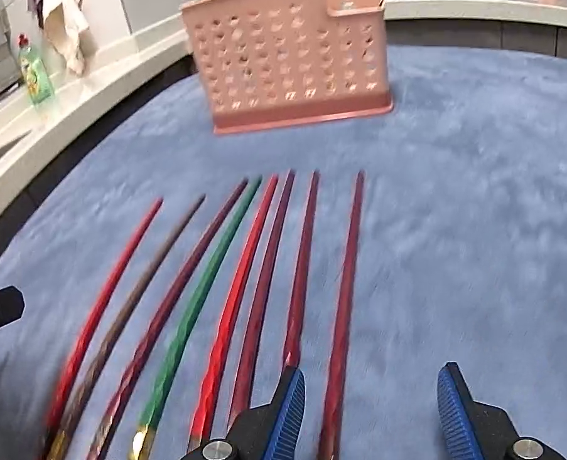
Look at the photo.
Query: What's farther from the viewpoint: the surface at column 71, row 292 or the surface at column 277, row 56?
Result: The surface at column 277, row 56.
